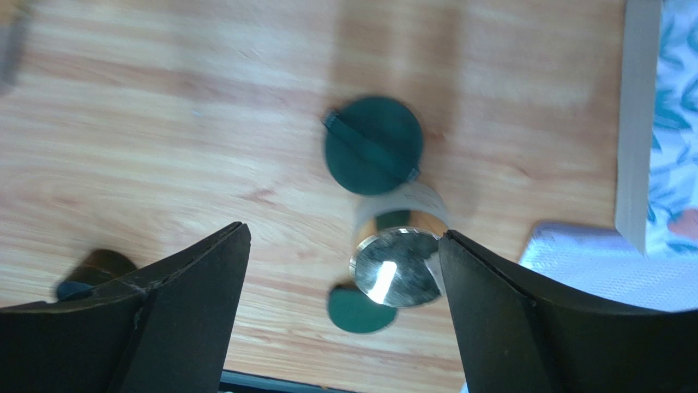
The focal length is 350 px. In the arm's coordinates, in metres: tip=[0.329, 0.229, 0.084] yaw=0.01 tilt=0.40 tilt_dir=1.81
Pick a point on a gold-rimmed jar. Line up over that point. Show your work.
Gold-rimmed jar: pixel (397, 268)
Where the gripper would land: (353, 182)
Gap right in the picture ≈ 0.026 m
Gap up in the picture ≈ -0.033 m
Picture right, in the arm's axes = (cos(yaw), sin(yaw)) = (cos(0.01), sin(0.01)) = (1.000, 0.010)
Picture up, in the arm's axes = (-sin(yaw), cos(yaw)) = (-0.010, 1.000)
Move = gap right × picture right + gap up × picture up = 0.026 × (1.000, 0.010) + (-0.033) × (-0.010, 1.000) = (0.026, -0.033) m
Goal = tip + move = (0.329, 0.229) + (0.026, -0.033) = (0.355, 0.196) m
Distance to move = √(0.026² + (-0.033)²) = 0.042 m
Already lined up (within 0.02 m)? 0.042 ≥ 0.02, so no
